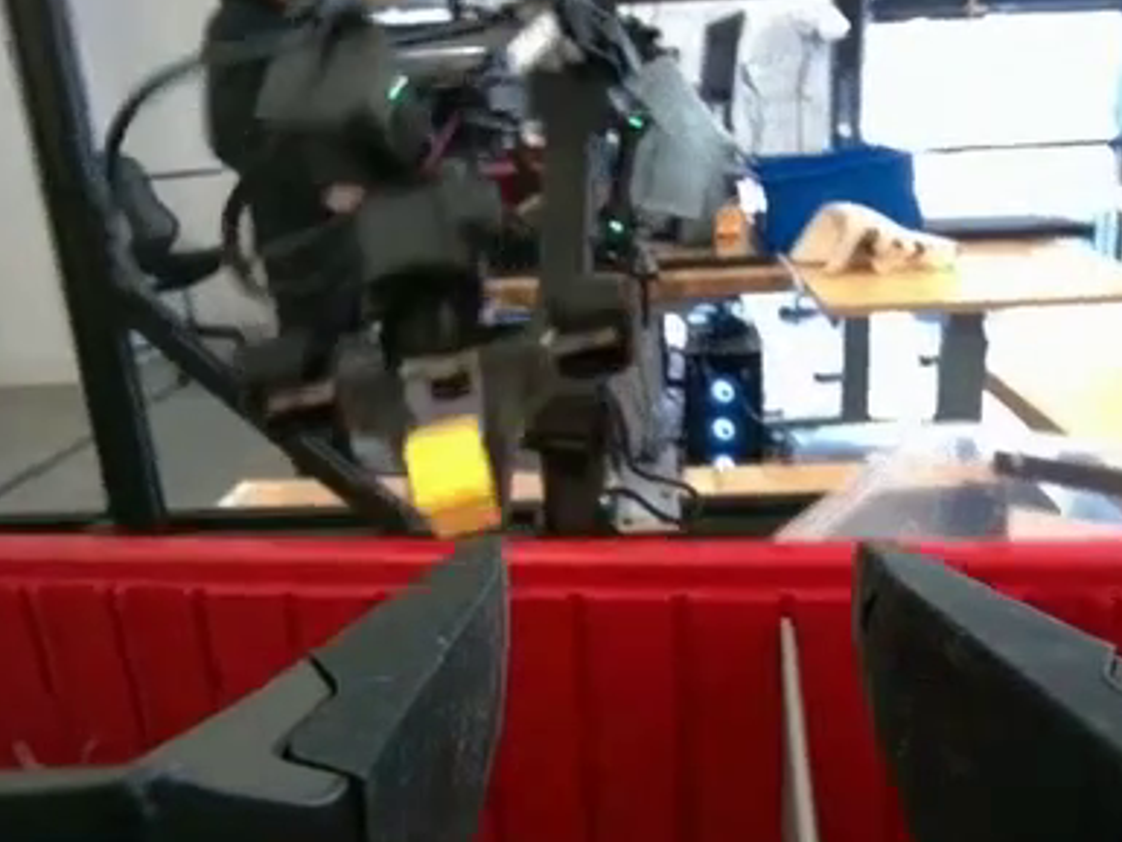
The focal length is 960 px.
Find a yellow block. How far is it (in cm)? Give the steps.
Location: (447, 453)
Endpoints: (411, 485), (491, 469)
Size in pixels = √((491 - 411)² + (485 - 469)²) = 82 px
Actual size ≈ 3.4 cm
Distance from the camera = focal length · actual size / size in pixels = 960 · 3.4 / 82 = 39.8 cm
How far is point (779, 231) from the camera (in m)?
2.40
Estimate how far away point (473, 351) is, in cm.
43.5
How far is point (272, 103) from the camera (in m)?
0.43
